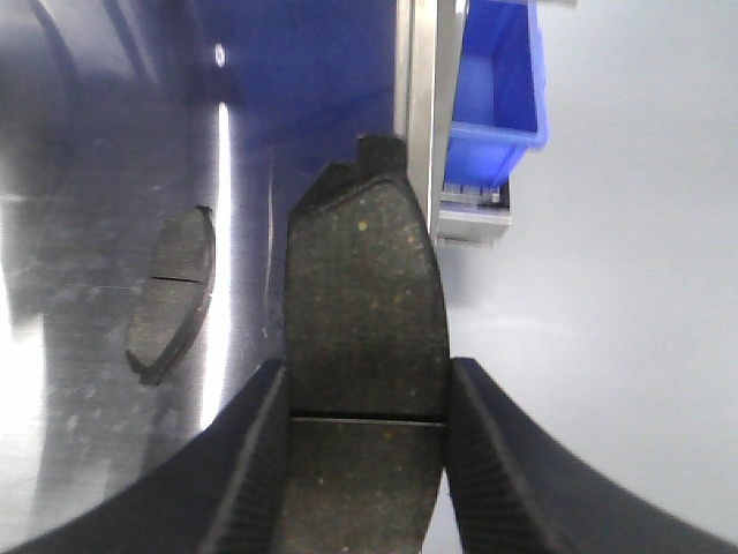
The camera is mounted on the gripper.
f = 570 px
Who's farther from the camera here, the spot at column 250, row 199 or the spot at column 226, row 387?
the spot at column 250, row 199
Depth check: is the spot at column 181, row 345 in front of the spot at column 133, row 61 from the camera's point of view? Write 1 for yes and 0 for no.
1
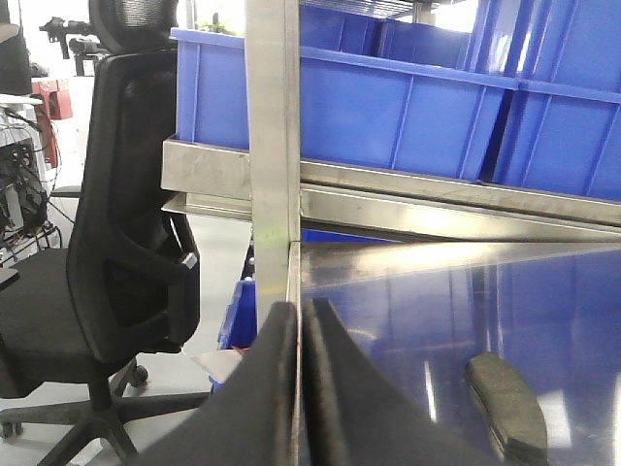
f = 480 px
Who's farther from the camera here, the spot at column 548, row 380 or the spot at column 347, row 154?
the spot at column 347, row 154
Depth check: is the spot at column 434, row 159 in front of the spot at column 164, row 312 from the camera's point of view? Write 1 for yes and 0 for no.
1
